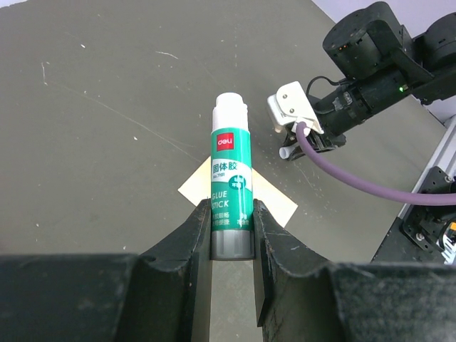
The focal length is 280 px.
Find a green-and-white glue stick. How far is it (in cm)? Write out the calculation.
Pixel: (231, 196)
Edges: (228, 92), (233, 259)
Apparent size = √((233 − 228)² + (259 − 92)²) = 167 px
Real size ≈ 8.0 cm
Distance = focal length × real size / apparent size = 280 × 8.0 / 167 = 13.4 cm
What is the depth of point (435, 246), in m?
0.51
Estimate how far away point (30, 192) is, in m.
0.35
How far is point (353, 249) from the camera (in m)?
0.46
